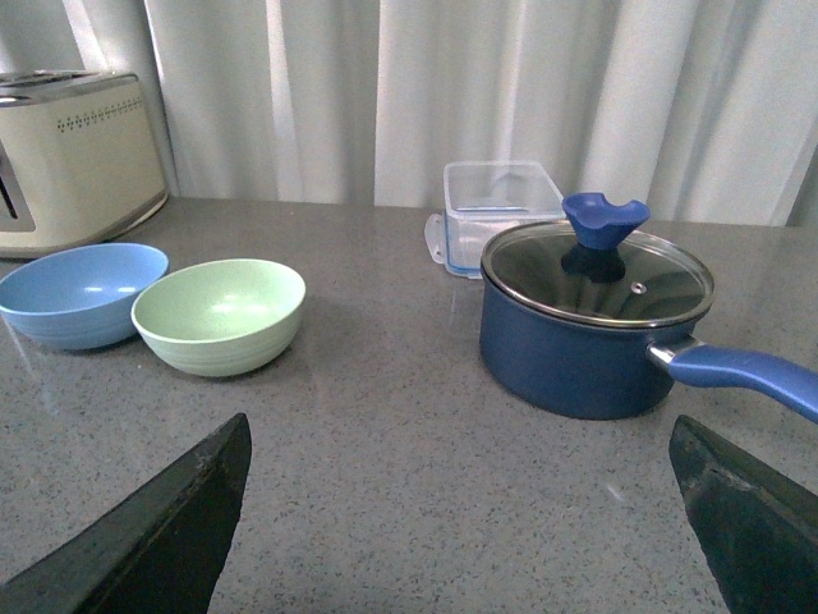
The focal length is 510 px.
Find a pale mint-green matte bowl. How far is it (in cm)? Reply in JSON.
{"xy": [217, 319], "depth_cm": 46.6}
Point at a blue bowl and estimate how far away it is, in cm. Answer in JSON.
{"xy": [69, 299], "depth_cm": 48.1}
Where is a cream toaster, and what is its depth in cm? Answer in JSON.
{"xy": [81, 169], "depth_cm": 57.9}
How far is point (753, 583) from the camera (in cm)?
8.0
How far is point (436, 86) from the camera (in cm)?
67.9
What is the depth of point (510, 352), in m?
0.38
